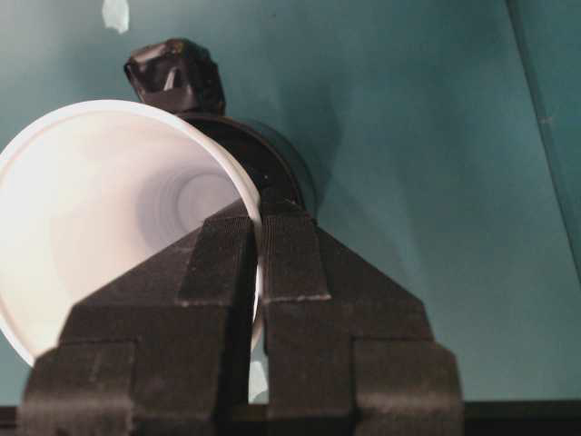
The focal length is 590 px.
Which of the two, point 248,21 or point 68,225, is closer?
point 68,225

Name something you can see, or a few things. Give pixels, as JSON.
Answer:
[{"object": "cup holder", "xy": [273, 173]}]

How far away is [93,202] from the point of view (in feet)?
0.589

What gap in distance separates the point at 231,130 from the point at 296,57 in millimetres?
69

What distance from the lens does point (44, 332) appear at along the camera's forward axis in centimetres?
16.8

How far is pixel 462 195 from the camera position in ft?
0.831

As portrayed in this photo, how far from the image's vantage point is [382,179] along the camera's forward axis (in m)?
0.256

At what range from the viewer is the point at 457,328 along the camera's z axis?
25.9 cm

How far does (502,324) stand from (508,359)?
0.052ft

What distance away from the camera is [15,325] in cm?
16.4

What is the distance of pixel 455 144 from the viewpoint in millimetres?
251

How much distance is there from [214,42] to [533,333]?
0.615 ft

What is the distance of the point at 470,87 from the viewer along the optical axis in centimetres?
24.7

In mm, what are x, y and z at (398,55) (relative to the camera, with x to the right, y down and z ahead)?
(47, -72, 248)

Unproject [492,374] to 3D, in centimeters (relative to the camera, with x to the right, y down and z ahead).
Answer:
(9.1, 6.6, 26.0)

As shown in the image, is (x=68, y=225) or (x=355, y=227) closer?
(x=68, y=225)

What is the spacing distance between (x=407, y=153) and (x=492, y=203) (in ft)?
0.139
